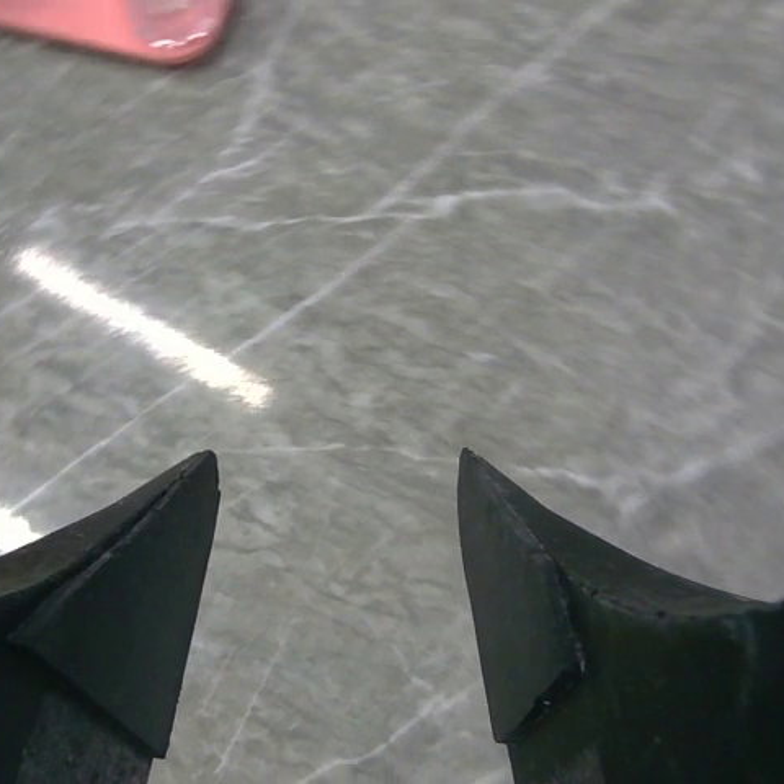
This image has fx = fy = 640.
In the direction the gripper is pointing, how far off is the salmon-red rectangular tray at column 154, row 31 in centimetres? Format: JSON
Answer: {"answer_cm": 37.8}
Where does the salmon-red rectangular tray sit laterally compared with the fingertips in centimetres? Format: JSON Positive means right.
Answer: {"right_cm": -13.5}
